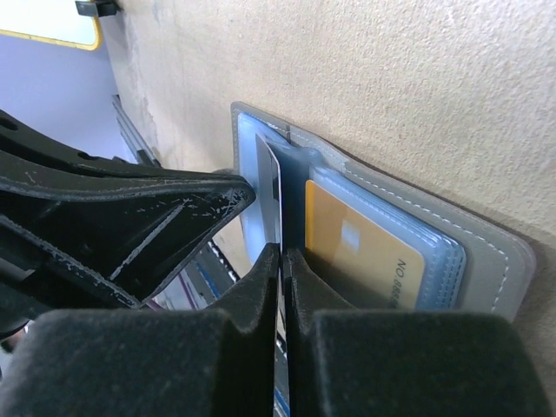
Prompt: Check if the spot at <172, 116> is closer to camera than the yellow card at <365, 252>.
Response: No

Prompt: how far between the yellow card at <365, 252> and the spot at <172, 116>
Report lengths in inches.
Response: Roughly 10.3 in.

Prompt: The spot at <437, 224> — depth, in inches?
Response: The depth is 3.5 in.

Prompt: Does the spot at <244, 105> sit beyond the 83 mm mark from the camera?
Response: Yes

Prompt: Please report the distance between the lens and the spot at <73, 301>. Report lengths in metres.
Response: Close to 0.151 m.

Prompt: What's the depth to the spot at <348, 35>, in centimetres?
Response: Roughly 10.3 cm.

